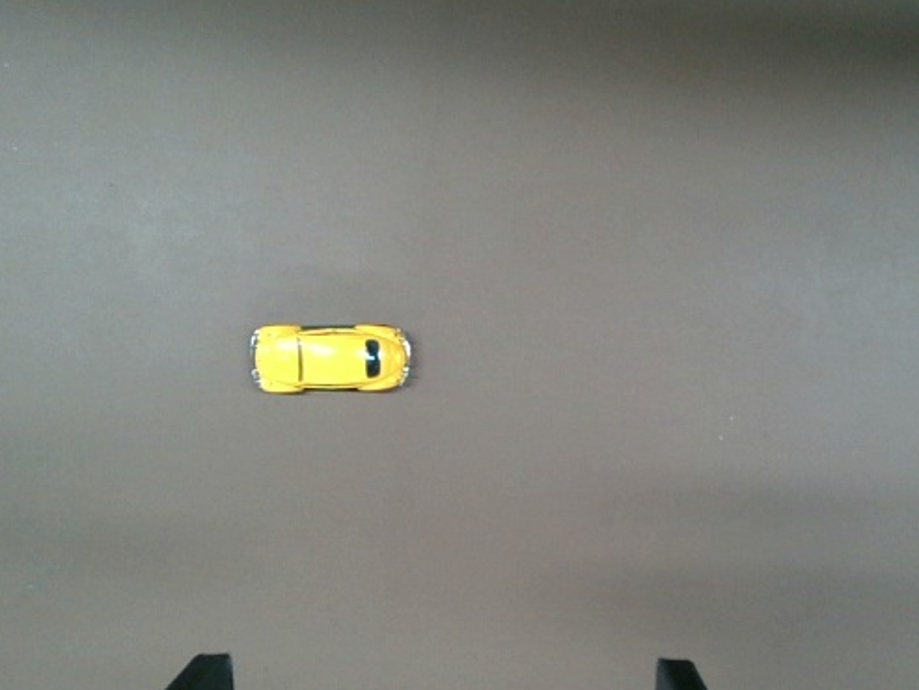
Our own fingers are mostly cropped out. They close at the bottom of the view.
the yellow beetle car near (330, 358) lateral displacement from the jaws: left: 100 millimetres
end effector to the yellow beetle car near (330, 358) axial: 337 millimetres
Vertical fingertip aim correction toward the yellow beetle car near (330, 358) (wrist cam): up
